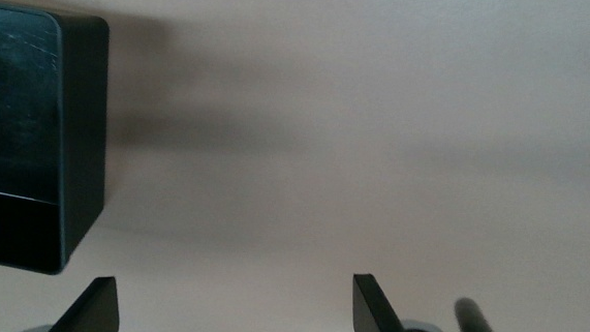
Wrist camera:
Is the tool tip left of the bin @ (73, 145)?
no
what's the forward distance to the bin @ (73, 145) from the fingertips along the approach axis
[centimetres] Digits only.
19.3
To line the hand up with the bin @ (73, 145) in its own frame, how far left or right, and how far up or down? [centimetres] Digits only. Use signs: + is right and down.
[-15.3, -3.0]
